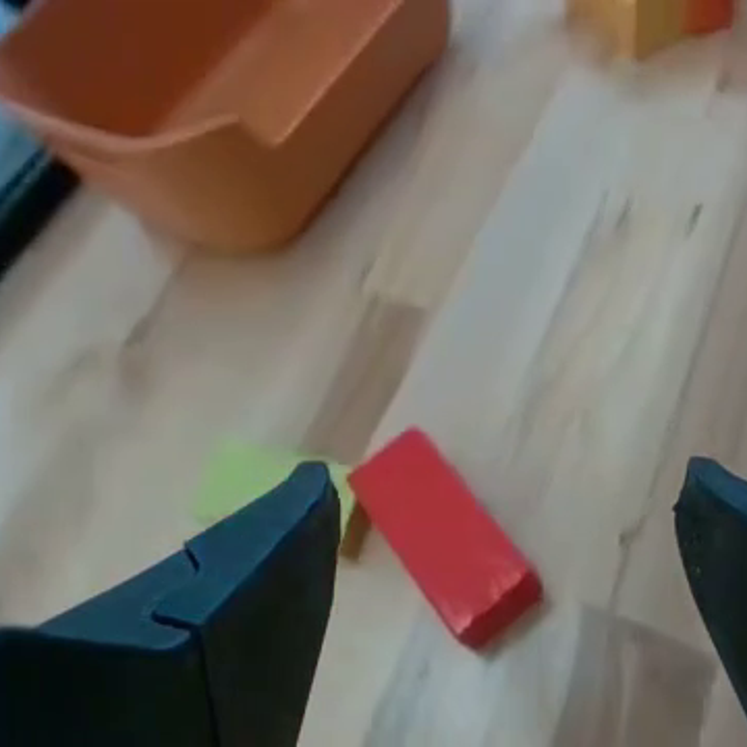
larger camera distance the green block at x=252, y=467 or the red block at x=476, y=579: green block
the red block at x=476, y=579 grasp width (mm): 28
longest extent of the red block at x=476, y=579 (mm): 65
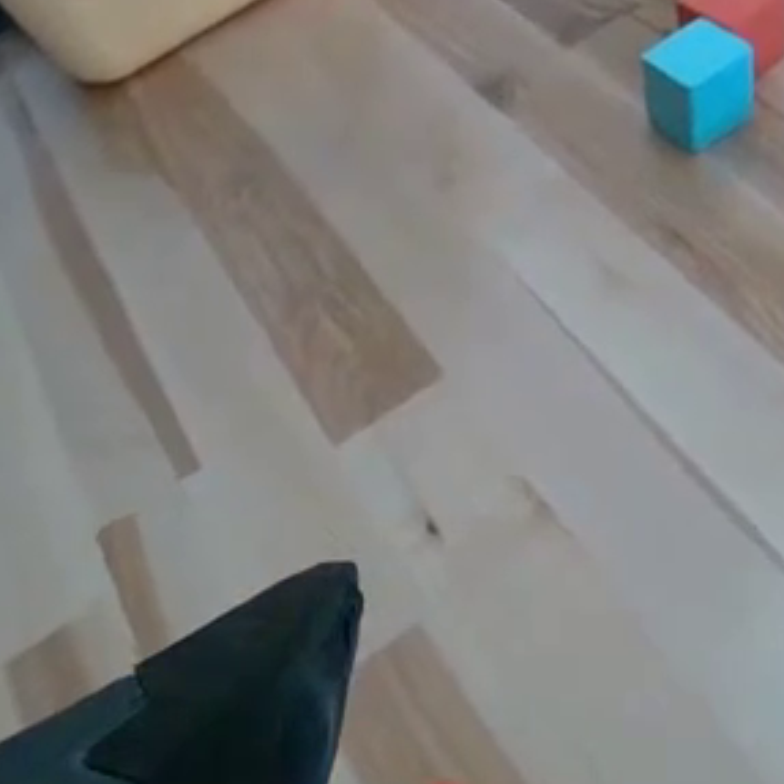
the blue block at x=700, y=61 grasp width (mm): 43
